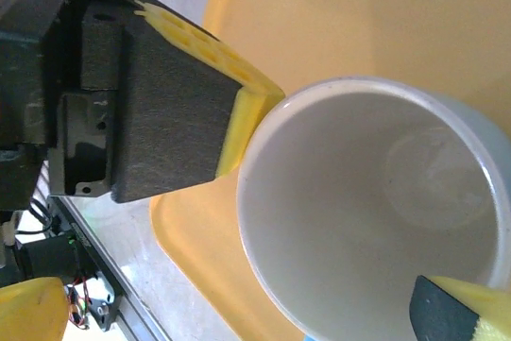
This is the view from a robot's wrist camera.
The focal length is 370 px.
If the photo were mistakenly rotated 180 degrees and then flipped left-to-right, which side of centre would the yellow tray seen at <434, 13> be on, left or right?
right

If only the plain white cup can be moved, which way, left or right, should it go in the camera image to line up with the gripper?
left

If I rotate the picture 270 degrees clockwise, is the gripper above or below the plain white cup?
below

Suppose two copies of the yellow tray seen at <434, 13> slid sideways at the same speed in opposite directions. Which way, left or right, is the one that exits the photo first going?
right

